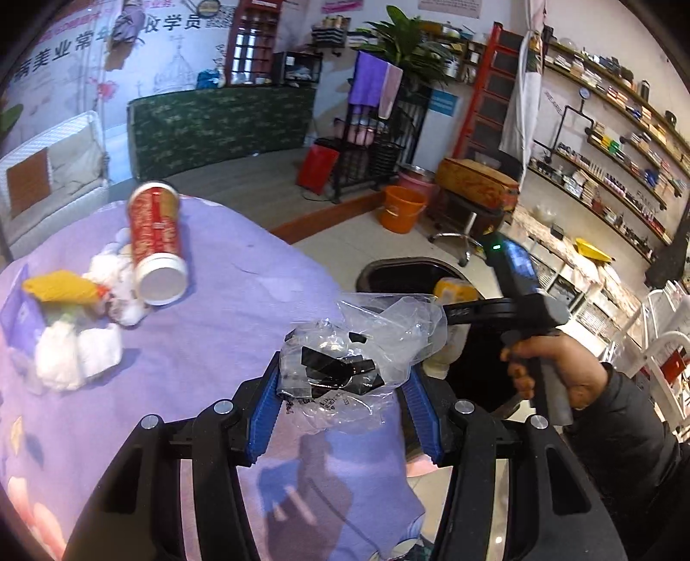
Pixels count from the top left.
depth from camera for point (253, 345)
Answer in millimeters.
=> 214mm
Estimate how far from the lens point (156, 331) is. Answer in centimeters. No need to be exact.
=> 21cm
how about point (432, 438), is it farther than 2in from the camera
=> Yep
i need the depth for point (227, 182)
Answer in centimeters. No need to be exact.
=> 169cm
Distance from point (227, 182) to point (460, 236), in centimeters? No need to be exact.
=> 173cm
